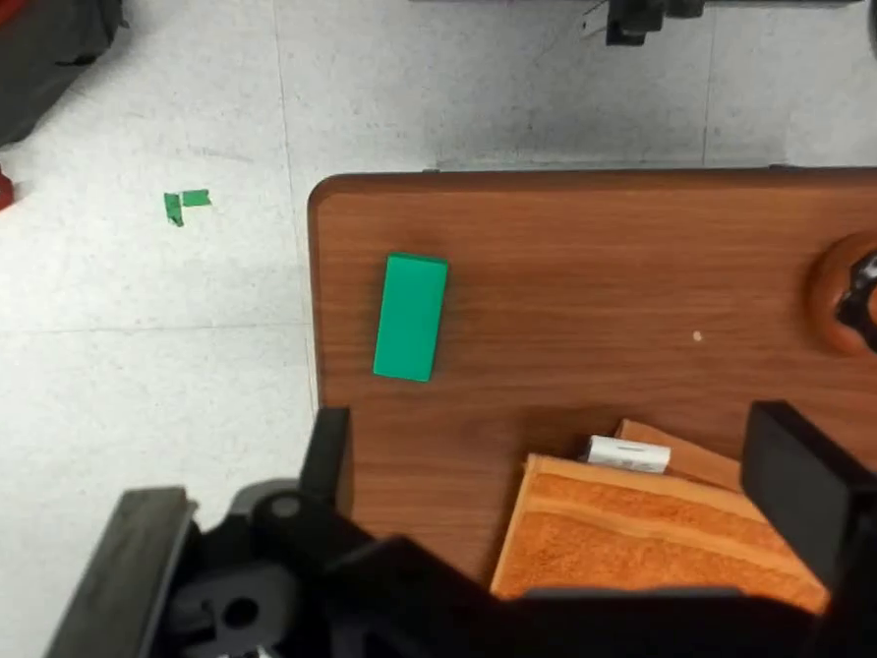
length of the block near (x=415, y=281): 6.0 centimetres
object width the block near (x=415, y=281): 2.8 centimetres
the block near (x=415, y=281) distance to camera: 33.7 centimetres
